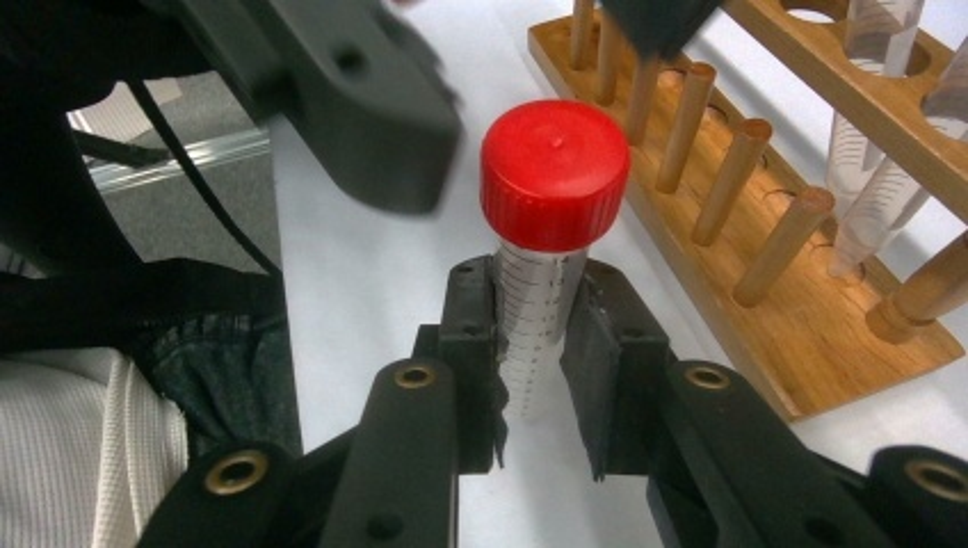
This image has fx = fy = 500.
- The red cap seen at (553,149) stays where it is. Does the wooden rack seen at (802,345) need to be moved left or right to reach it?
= left
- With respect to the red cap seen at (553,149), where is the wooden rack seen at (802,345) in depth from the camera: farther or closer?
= farther
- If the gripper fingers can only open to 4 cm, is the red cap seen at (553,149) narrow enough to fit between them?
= yes
